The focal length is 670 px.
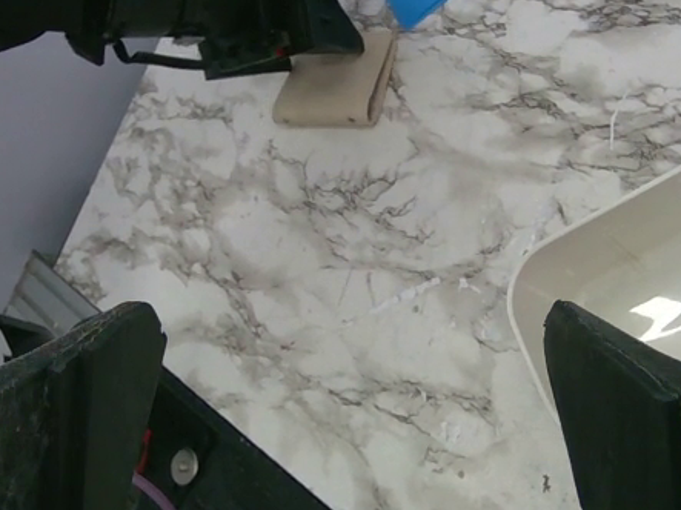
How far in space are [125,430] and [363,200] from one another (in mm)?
385

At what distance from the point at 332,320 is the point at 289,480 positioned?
0.385 feet

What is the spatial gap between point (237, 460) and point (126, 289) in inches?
8.98

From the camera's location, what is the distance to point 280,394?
0.51 metres

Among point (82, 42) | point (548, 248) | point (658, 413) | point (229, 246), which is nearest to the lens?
point (658, 413)

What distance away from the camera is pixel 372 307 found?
47.5 cm

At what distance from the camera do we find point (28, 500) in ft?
0.32

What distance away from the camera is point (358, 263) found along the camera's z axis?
49.3cm

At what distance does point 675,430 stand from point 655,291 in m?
0.31

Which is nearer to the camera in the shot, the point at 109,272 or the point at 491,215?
the point at 491,215

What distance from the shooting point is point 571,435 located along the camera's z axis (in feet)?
0.43

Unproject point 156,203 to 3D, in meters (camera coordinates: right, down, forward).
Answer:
(-0.182, -0.051, 0.669)

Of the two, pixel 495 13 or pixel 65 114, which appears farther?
pixel 65 114

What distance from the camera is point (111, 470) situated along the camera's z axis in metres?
0.13

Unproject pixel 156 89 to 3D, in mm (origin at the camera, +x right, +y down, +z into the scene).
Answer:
(-198, -179, 723)

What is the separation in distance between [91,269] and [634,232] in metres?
0.56

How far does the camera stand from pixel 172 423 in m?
0.56

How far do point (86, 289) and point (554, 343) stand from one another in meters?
0.65

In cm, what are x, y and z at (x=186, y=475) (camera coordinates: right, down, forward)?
(-12.1, 17.4, 53.9)

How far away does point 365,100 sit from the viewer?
1.673 feet

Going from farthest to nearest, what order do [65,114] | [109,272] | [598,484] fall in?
[65,114]
[109,272]
[598,484]

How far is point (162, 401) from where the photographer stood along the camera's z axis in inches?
22.87

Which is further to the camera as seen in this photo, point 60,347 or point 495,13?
point 495,13
